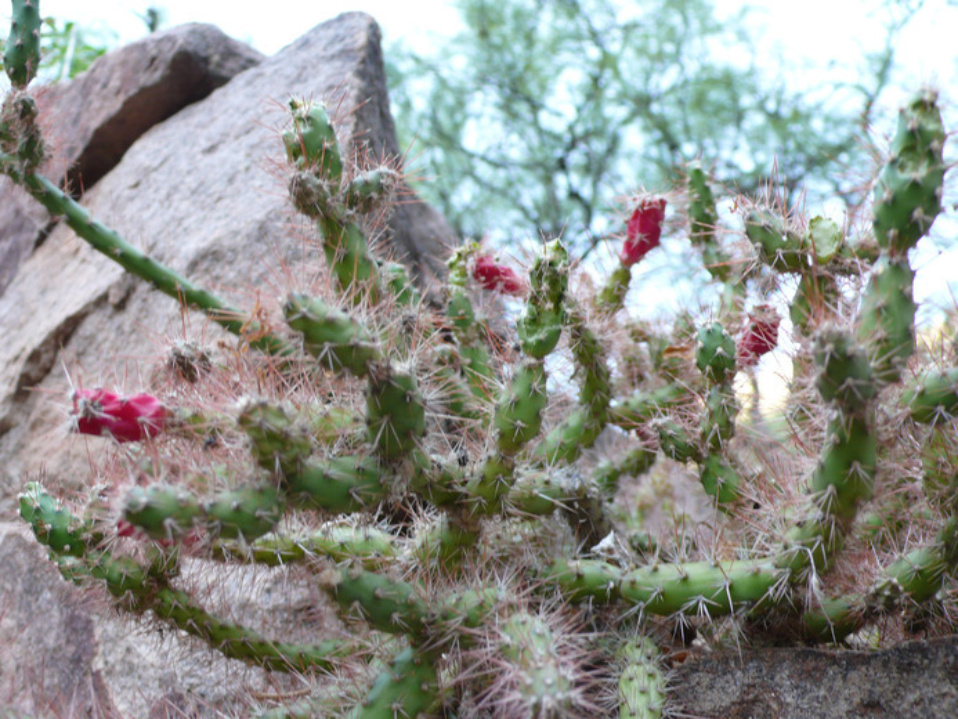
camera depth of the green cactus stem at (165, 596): 43.7 cm
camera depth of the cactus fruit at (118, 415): 40.0 cm
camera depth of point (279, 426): 36.9 cm
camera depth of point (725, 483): 45.3 cm
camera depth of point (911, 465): 41.3 cm
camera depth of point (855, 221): 44.6 cm
